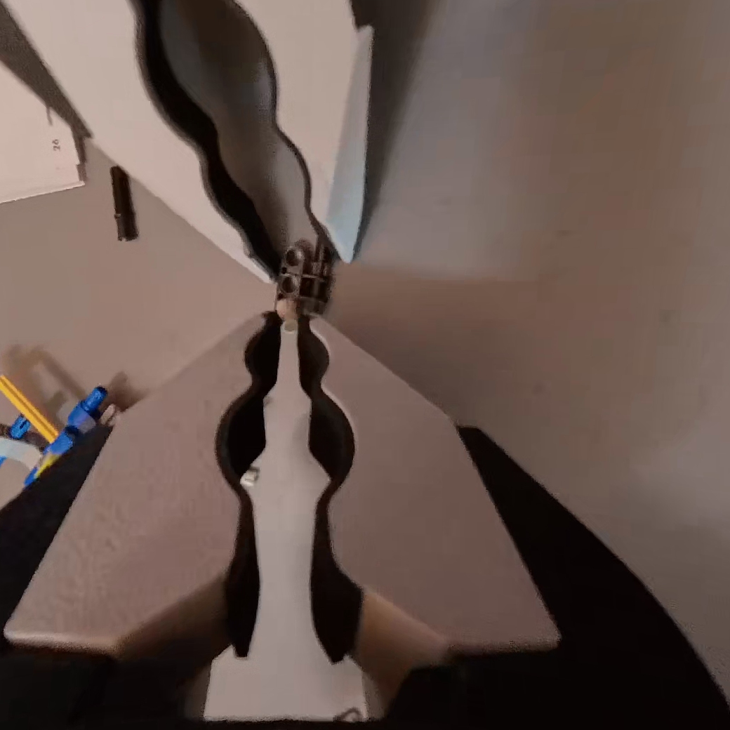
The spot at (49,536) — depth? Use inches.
2.8 inches
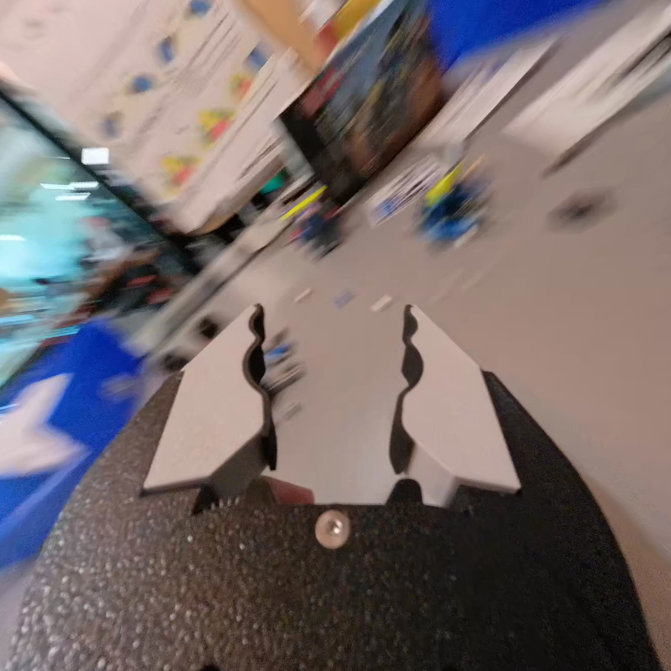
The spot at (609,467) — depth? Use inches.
4.9 inches
